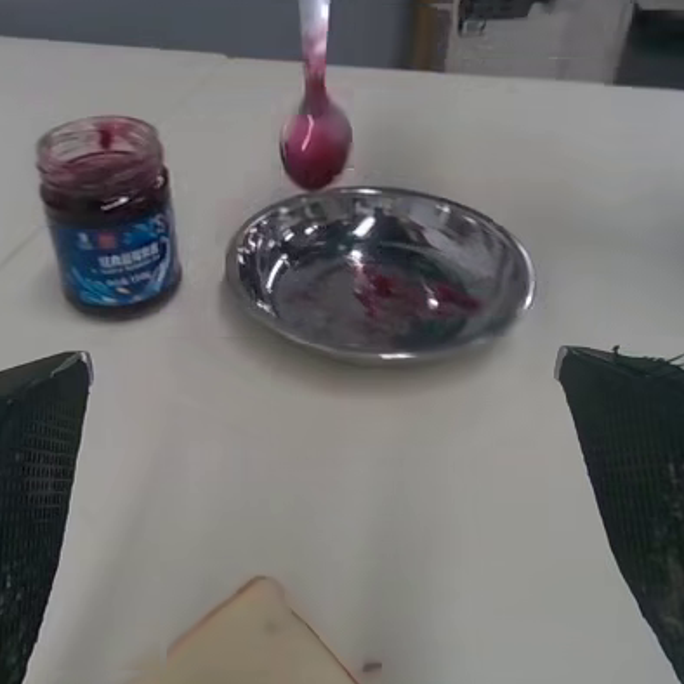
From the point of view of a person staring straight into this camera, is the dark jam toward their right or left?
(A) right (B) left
(A) right
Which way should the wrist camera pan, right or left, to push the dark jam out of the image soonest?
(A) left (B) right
(B) right
